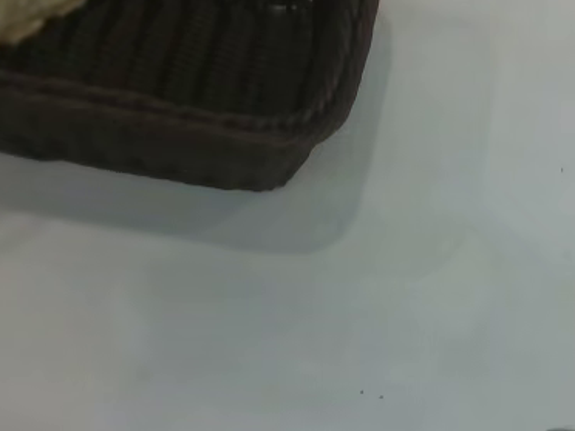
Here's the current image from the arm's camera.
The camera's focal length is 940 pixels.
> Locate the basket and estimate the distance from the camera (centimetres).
(176, 144), 45.1cm
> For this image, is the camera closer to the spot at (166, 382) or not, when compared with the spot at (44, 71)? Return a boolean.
True
